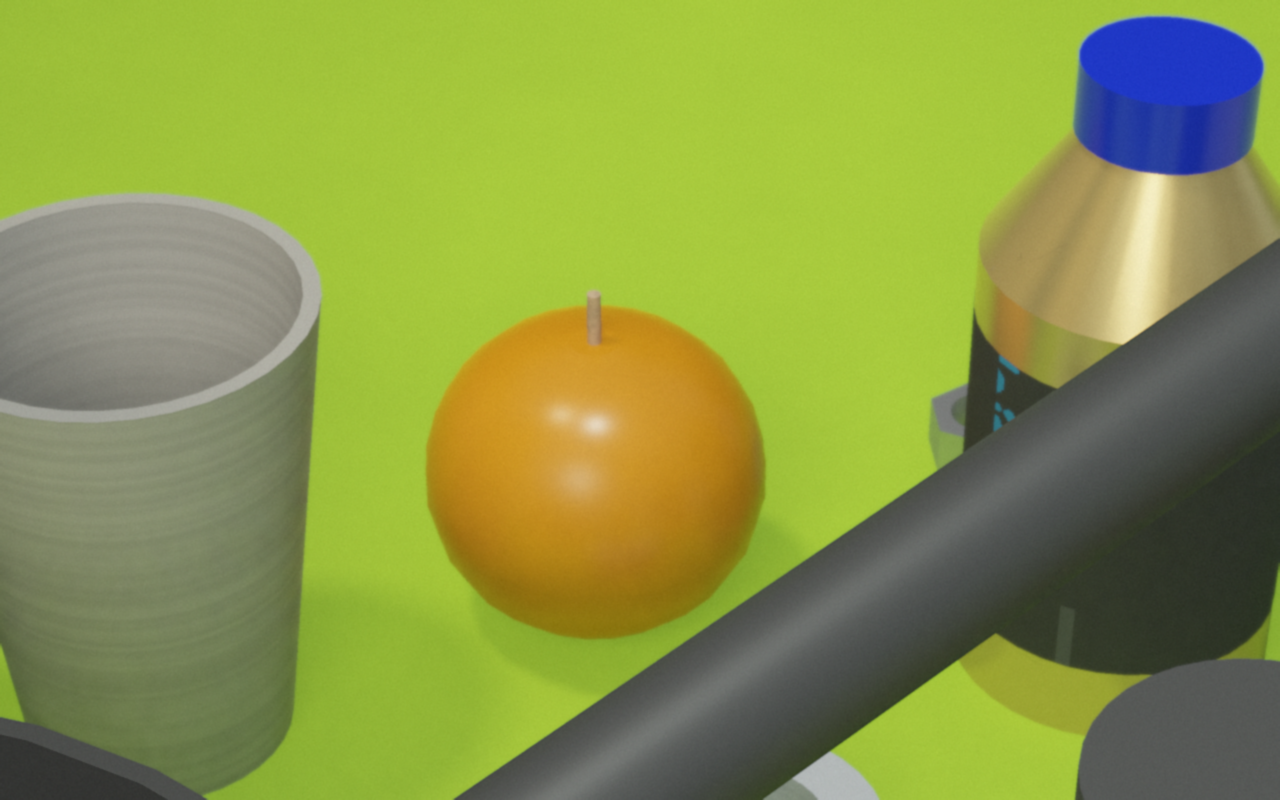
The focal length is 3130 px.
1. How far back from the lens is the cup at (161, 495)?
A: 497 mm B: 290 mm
A
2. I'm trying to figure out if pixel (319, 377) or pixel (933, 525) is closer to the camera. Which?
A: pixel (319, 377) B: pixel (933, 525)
B
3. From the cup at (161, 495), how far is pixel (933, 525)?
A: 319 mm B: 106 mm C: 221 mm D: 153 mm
D
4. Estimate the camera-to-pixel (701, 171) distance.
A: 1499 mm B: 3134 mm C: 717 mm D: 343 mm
C
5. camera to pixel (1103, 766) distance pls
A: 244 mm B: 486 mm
A
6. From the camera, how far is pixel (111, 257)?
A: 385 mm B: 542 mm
B
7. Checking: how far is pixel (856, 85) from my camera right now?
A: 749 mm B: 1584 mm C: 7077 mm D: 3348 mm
A
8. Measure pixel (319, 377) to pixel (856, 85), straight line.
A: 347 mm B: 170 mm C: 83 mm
B
